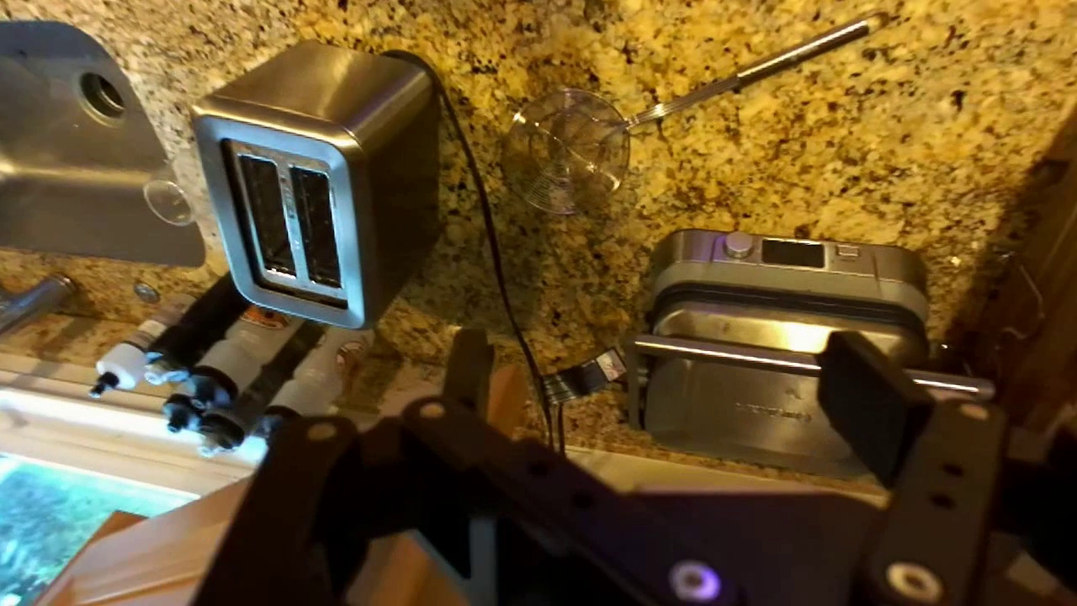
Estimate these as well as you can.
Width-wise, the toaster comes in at 10.1 inches.
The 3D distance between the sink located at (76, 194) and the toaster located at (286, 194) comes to 31.7 inches.
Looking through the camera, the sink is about 45.4 inches away.
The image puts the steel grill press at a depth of 27.5 inches.
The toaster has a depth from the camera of 24.9 inches.
